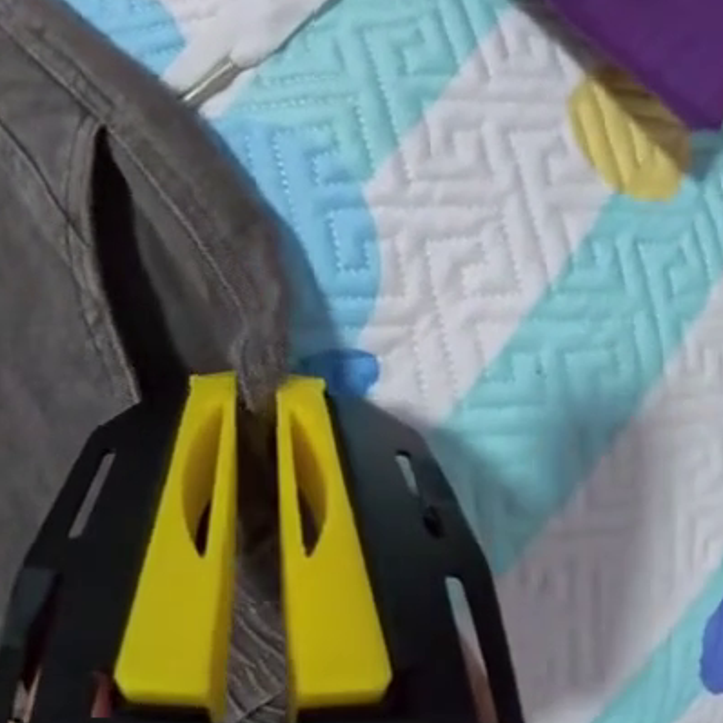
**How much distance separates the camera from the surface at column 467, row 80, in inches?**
6.7 in

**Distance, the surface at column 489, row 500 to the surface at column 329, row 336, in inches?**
3.2 in

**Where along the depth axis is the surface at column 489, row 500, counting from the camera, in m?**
0.178 m

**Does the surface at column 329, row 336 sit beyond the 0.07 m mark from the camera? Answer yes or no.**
yes

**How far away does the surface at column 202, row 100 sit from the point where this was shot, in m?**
0.163 m

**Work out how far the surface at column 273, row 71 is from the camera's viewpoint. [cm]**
16.5 cm

